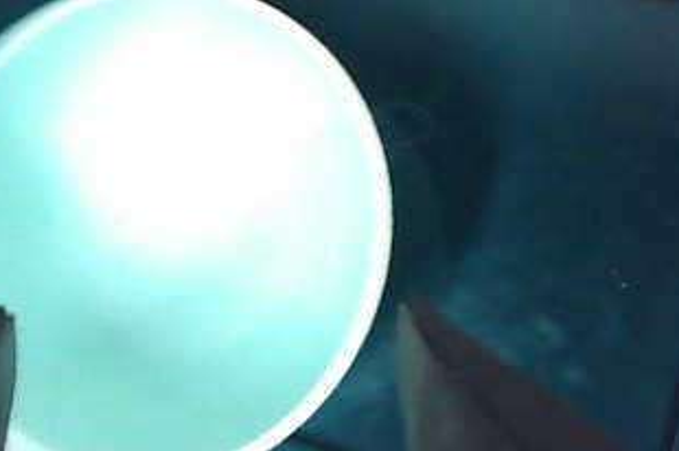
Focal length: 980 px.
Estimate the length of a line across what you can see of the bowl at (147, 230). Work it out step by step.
Actual size ~ 12.4 cm
Edge pixels: (0, 37), (302, 424)
Size in pixels = sqrt((302 - 0)**2 + (424 - 37)**2) = 491 px
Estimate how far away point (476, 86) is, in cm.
27.6
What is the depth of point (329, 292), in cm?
24.7
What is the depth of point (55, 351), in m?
0.267
